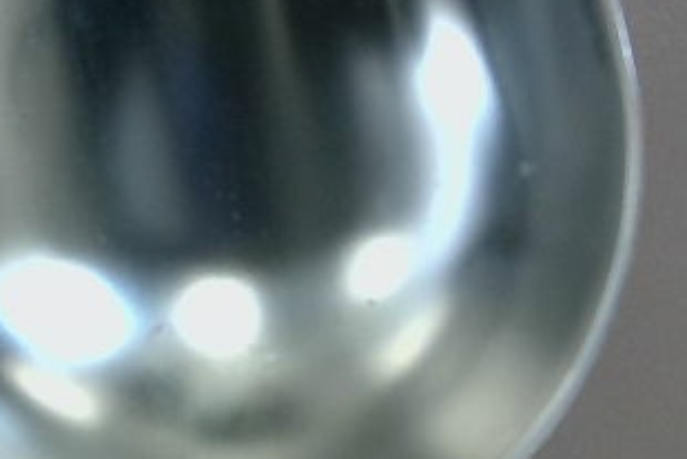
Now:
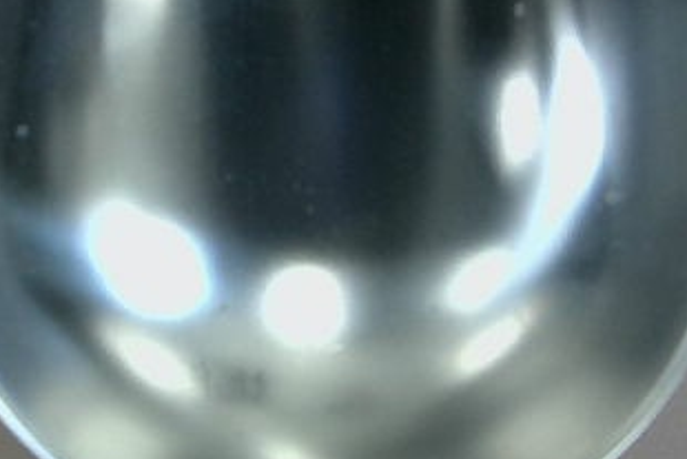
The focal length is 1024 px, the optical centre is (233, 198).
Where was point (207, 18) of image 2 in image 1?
moved
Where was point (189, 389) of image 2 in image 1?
moved
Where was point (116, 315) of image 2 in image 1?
moved
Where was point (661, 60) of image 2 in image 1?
moved
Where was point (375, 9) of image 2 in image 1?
moved
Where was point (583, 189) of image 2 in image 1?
moved
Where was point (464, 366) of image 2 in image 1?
moved
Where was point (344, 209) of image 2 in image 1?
moved
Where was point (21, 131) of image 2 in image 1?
moved
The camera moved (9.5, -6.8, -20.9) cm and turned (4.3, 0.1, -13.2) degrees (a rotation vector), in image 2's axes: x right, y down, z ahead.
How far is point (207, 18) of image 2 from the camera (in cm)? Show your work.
In image 1: it moved, so can't triangulate
Depth: about 11.7 cm
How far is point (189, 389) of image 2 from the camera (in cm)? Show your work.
In image 1: it moved, so can't triangulate
Depth: about 11.0 cm
